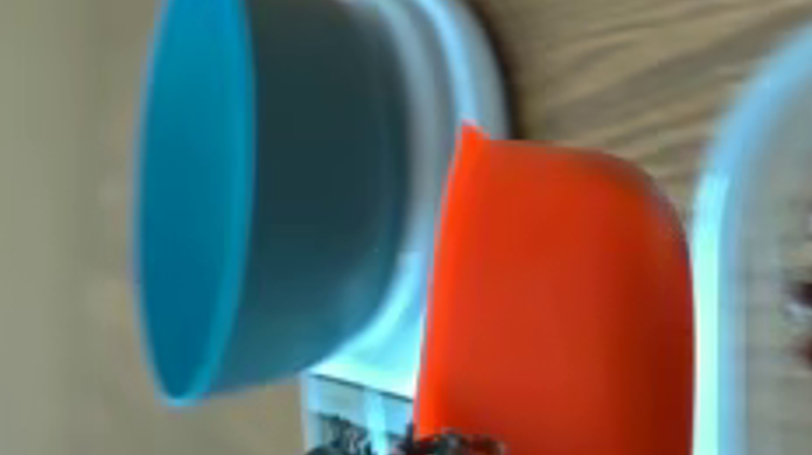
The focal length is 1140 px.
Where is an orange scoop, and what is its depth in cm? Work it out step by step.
Pixel: (554, 362)
Opposite edges: (422, 376), (690, 405)
Span in the image = √((690 − 422)² + (405 − 376)²) = 270 px
Actual span ≈ 3.0 cm
Depth = focal length × actual span / span in the image = 1140 × 3.0 / 270 = 12.7 cm
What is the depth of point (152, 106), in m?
0.489
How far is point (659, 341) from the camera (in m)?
0.123
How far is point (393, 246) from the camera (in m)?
0.389
